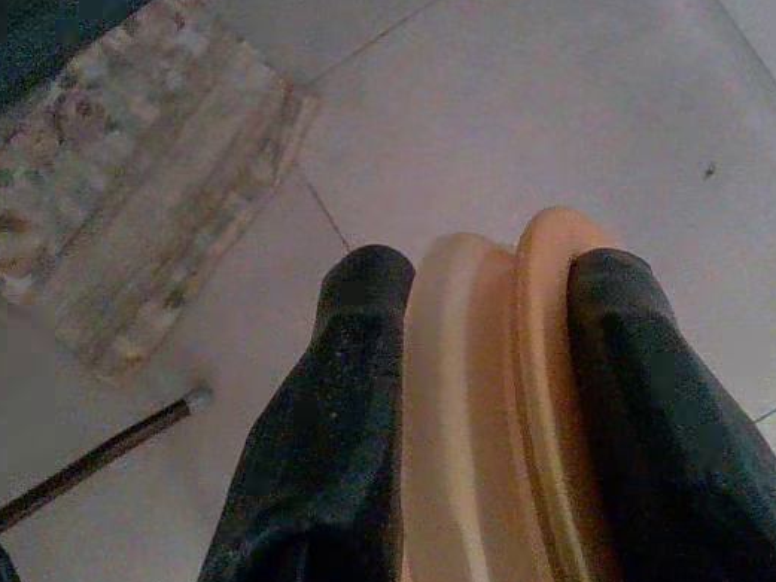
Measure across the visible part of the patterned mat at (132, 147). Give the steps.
Physical size ≈ 41.6 cm
Edges: (20, 304), (222, 24)
Size in pixels = sqrt((222 - 20)^2 + (304 - 24)^2) = 345 px
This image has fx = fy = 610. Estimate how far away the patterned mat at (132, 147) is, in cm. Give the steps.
Depth = focal length * physical size / size in pixels = 610 * 41.6 / 345 = 73.6 cm
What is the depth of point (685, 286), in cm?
64.8
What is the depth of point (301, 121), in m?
0.700
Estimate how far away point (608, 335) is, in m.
0.076
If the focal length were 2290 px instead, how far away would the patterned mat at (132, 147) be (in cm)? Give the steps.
Depth = focal length * physical size / size in pixels = 2290 * 41.6 / 345 = 276.1 cm
